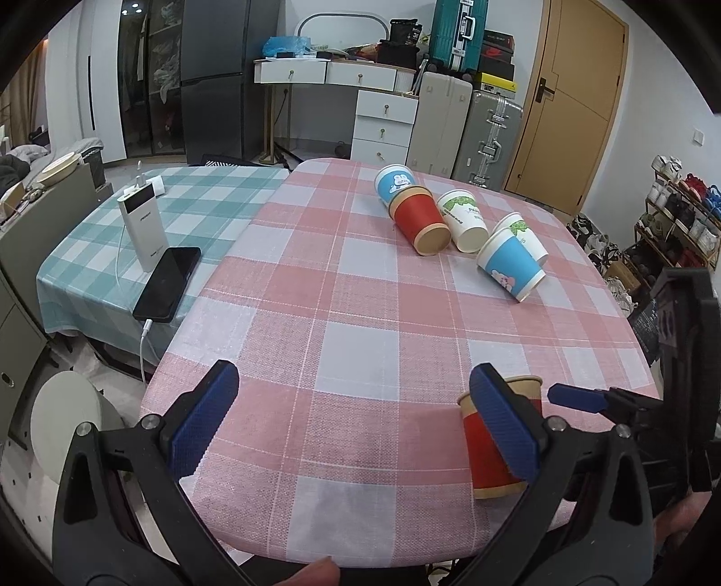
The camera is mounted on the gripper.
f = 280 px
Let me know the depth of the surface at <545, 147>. Around 171.4 cm.
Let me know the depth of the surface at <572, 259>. Around 44.8 cm.
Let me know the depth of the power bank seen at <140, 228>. Around 35.8 cm.
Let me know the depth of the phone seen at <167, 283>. Around 37.8 cm.
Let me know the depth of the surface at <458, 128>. Around 137.7 cm.
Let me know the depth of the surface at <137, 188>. Around 33.2 cm.
